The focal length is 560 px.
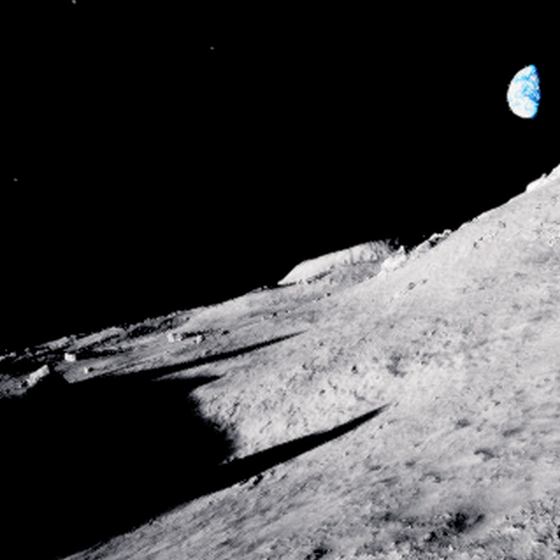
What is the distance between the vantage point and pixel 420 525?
21.9 feet

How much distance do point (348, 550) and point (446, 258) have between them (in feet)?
216

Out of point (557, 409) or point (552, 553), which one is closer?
point (552, 553)

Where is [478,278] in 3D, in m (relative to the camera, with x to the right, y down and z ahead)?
(19.99, -0.10, 53.66)

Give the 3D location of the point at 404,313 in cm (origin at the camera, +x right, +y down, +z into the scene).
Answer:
(1234, 329, 5338)

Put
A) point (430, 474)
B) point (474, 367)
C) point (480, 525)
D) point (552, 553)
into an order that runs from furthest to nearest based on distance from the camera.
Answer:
1. point (474, 367)
2. point (430, 474)
3. point (480, 525)
4. point (552, 553)

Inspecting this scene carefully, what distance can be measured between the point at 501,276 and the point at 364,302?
1093 inches

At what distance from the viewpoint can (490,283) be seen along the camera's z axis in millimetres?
47676

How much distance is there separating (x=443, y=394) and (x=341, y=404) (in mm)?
9836

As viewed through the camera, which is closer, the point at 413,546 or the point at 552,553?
the point at 552,553

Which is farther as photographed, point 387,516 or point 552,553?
point 387,516

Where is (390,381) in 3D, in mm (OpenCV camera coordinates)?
(6458, 5827, 31541)

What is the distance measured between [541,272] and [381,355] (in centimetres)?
1492

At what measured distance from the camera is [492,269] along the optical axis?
177 ft

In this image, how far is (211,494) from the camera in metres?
23.7

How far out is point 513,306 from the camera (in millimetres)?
33930

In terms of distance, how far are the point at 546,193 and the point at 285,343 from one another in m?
37.4

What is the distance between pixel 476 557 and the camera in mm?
4947

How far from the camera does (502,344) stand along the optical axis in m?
26.1

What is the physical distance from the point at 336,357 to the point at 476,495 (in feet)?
125

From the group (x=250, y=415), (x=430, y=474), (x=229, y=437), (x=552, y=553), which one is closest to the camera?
(x=552, y=553)

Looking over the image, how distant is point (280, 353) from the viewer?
63598 mm

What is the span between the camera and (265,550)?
27.6 ft
